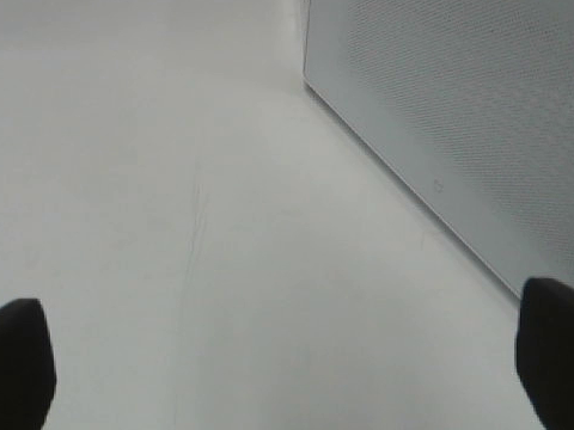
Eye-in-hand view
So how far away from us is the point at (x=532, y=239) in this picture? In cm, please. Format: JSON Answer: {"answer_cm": 36.6}
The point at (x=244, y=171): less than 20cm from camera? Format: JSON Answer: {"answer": false}
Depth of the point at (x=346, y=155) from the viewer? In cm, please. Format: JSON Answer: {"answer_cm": 49.2}
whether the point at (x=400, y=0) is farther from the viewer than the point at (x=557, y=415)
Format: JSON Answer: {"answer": true}
